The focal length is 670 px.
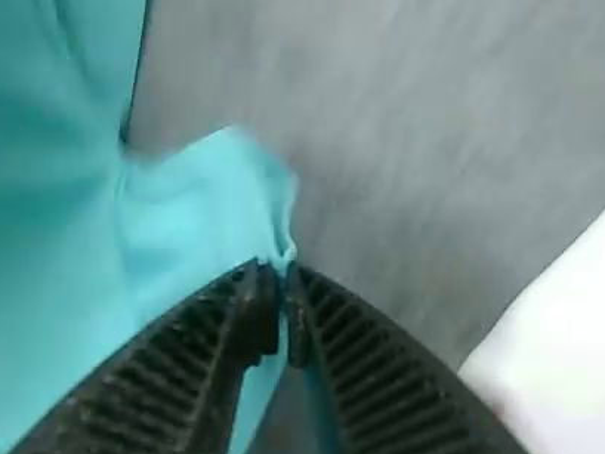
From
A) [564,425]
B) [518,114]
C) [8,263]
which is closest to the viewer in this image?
[564,425]

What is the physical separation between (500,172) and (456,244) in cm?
3.1

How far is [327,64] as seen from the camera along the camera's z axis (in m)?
0.241

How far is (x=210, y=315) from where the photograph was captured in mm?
120

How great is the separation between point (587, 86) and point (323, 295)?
16.7 cm

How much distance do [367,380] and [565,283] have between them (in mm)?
113

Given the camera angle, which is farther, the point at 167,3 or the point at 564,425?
the point at 167,3

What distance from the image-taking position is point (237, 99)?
0.238 m

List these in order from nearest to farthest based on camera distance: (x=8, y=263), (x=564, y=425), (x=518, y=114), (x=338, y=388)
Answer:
1. (x=338, y=388)
2. (x=564, y=425)
3. (x=8, y=263)
4. (x=518, y=114)

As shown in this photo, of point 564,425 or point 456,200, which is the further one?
point 456,200

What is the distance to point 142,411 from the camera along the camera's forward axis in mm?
95

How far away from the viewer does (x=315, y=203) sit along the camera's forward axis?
9.23 inches

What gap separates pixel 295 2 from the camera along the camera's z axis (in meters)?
0.243

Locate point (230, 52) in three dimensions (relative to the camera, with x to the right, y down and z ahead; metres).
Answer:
(-0.026, -0.063, 0.240)

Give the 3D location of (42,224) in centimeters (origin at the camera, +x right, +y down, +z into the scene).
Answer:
(-8.0, -0.1, 21.1)

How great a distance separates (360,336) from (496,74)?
0.160 meters

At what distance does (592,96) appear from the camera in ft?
0.802

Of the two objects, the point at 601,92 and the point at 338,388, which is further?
the point at 601,92

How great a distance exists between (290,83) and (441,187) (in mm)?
66

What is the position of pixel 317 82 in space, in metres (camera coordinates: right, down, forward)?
(0.005, -0.052, 0.240)

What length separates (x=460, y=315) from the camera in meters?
0.232

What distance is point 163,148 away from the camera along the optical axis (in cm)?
23.5

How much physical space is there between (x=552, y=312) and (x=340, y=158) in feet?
0.290
